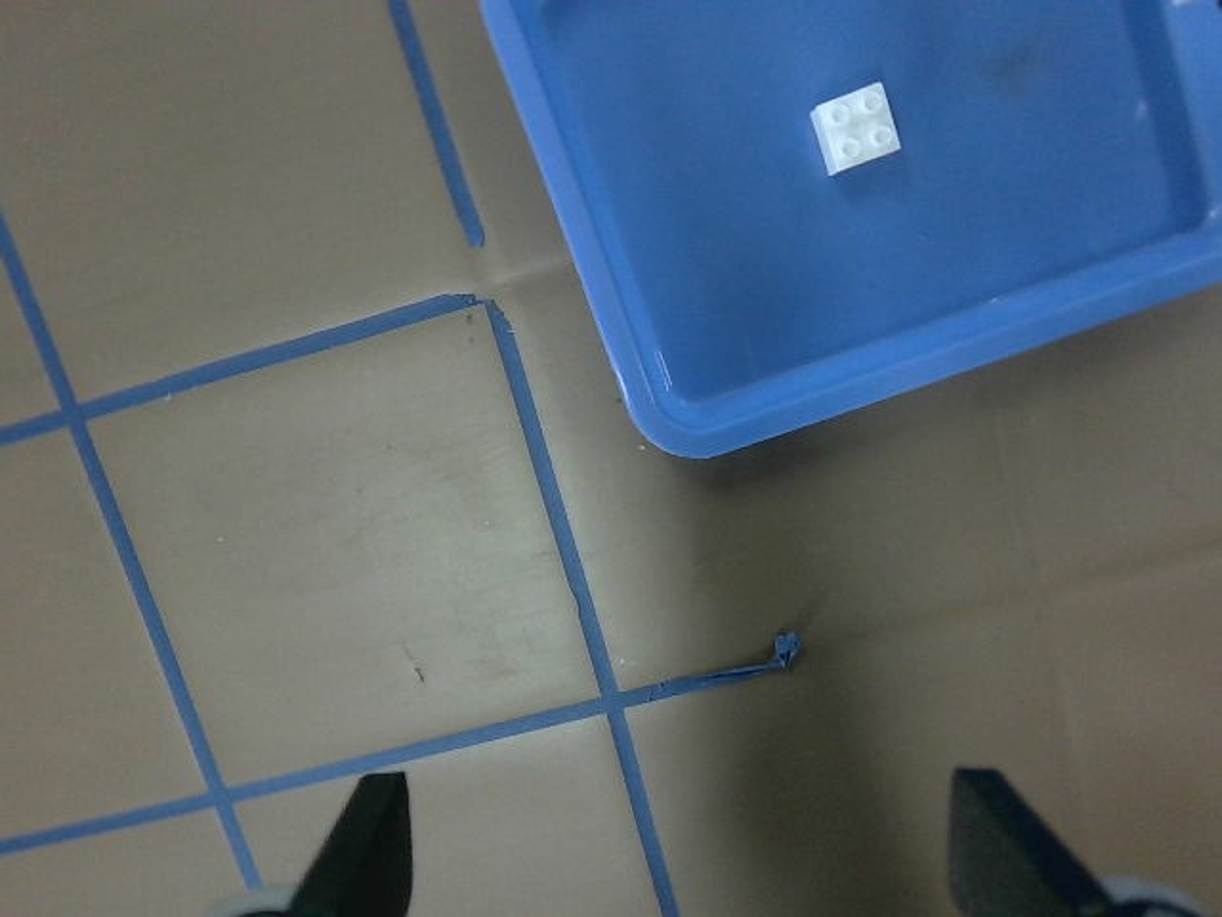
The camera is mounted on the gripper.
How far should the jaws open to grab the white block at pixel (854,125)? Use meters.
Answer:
0.035 m
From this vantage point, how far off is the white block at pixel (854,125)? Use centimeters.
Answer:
Approximately 42.0 cm.
